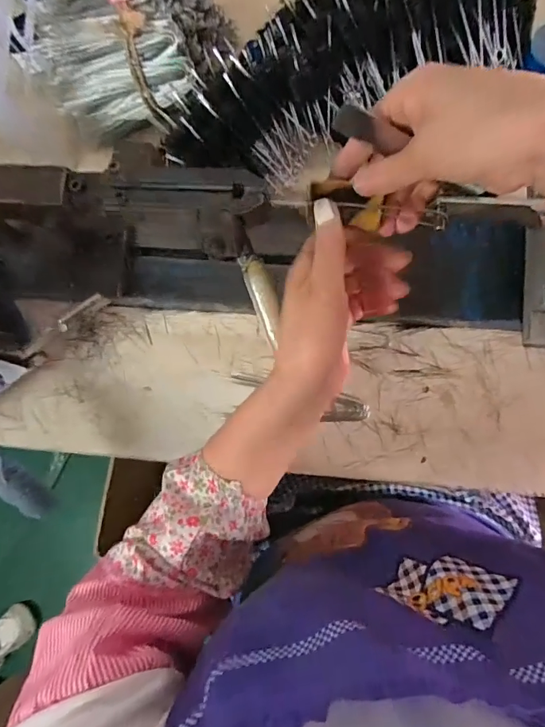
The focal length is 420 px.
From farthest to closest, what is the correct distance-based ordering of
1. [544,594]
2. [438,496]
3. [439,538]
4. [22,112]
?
[22,112], [438,496], [439,538], [544,594]

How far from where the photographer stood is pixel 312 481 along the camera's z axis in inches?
16.15

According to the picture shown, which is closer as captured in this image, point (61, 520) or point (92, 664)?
point (92, 664)

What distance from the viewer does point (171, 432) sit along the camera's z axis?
449 millimetres

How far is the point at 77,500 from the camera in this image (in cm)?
136.2

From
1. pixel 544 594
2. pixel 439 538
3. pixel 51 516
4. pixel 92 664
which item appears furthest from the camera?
pixel 51 516

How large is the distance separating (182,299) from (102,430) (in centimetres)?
16.4

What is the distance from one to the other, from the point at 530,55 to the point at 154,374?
1.645 ft

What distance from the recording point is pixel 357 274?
0.325 m

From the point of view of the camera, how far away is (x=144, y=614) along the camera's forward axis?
0.259 meters

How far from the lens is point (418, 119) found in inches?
9.33

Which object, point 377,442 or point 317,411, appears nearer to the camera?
point 317,411

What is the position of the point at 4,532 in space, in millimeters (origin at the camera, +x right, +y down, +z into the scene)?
(-768, 494, 1278)

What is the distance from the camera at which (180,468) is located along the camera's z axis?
302 millimetres

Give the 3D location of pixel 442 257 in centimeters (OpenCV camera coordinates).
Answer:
(16.5, -10.2, 39.0)

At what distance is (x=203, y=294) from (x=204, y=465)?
7.88 inches

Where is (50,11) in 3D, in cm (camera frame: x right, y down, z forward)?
(-22.5, -36.2, 46.3)

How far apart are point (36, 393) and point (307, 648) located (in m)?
0.402

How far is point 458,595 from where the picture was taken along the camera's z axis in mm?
214

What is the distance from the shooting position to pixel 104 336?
18.58 inches

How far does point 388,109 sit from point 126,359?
0.347 meters

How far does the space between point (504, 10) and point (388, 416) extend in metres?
0.399

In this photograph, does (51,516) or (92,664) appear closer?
(92,664)
